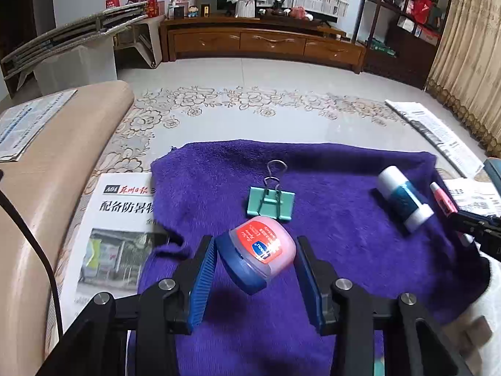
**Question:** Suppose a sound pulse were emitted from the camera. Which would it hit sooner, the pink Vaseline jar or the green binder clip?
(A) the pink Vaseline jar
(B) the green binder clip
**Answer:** A

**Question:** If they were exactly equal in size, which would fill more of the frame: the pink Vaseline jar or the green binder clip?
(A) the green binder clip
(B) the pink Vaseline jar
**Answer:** B

